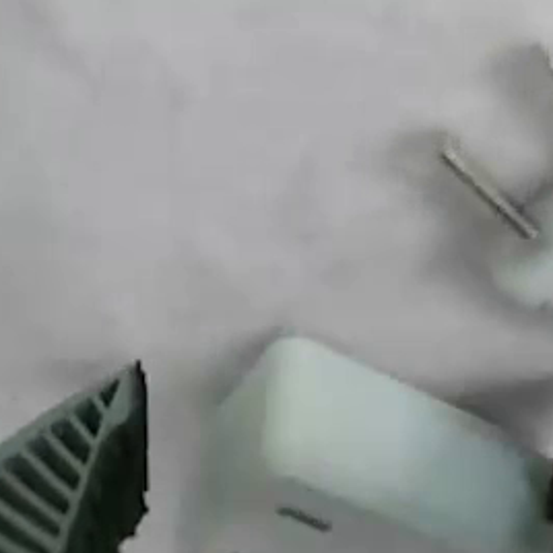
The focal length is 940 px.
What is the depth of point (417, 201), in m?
0.104
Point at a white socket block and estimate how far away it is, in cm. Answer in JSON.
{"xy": [358, 504], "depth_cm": 11.5}
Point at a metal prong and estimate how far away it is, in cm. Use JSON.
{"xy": [481, 184], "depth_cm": 9.9}
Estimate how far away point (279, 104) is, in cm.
9.8
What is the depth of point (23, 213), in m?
0.111
